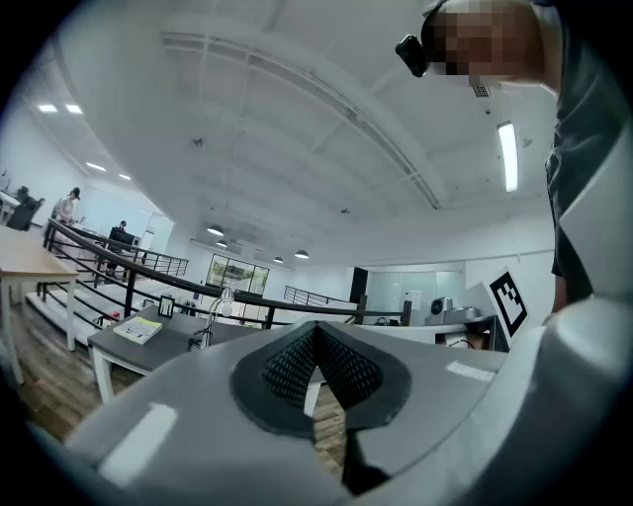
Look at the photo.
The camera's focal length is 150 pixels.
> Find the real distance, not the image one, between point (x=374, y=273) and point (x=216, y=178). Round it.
6.9 meters
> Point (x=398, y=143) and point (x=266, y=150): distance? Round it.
2.5 meters
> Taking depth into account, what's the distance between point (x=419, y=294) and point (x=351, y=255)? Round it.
2.8 meters
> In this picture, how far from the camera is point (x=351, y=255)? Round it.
5.1 meters
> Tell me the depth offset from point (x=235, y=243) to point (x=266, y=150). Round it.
-4.4 meters
